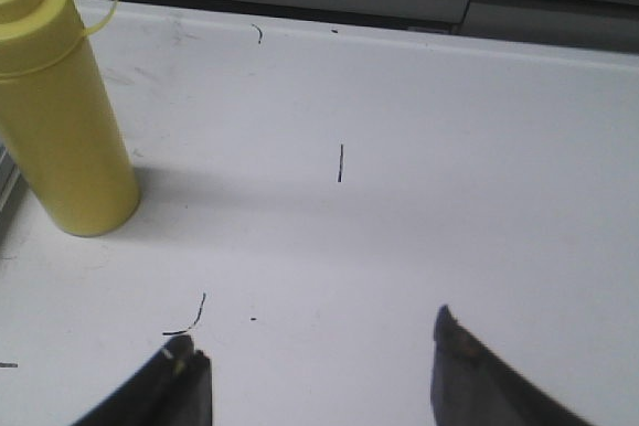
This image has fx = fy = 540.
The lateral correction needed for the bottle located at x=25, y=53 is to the left.
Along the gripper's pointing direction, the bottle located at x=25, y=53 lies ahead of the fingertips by 16.0 centimeters.
